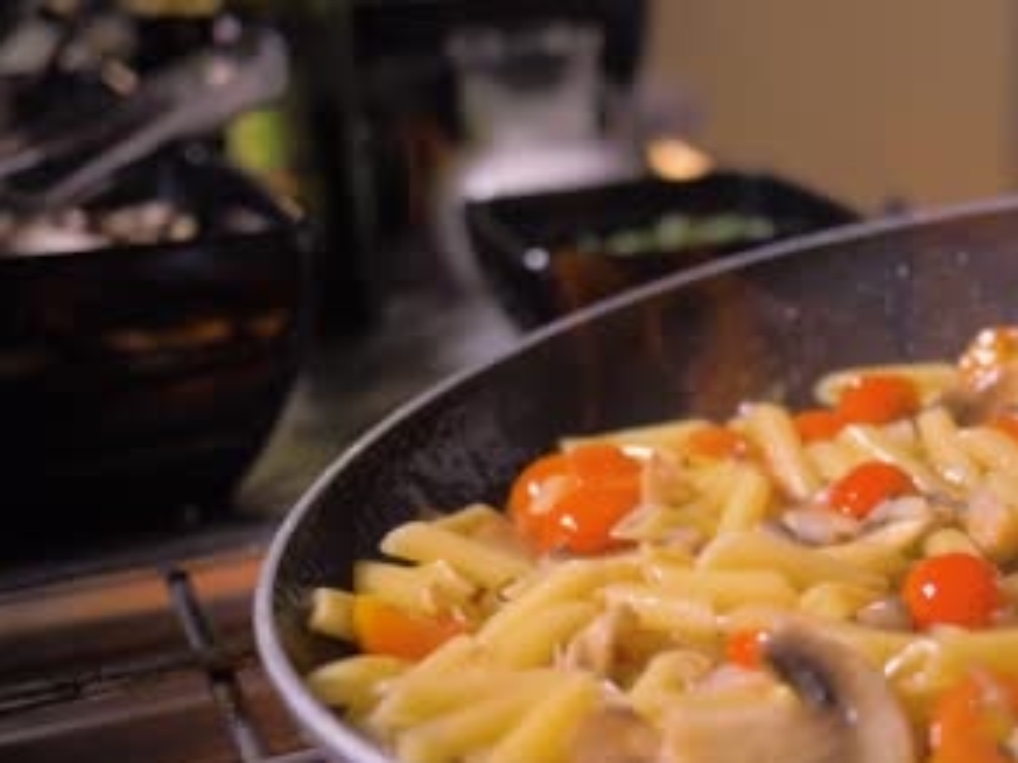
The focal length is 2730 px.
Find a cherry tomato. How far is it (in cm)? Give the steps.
Location: (575, 498)
Endpoints: (515, 526), (638, 470)
Apparent size = sqrt((638 - 515)^2 + (526 - 470)^2) = 135 px
Real size: about 3.5 cm
Depth = focal length * real size / apparent size = 2730 * 3.5 / 135 = 70.8 cm
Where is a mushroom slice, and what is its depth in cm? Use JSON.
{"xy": [851, 719], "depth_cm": 55.8}
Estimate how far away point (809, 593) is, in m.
0.641
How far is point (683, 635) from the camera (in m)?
0.636
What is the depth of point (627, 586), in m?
0.659
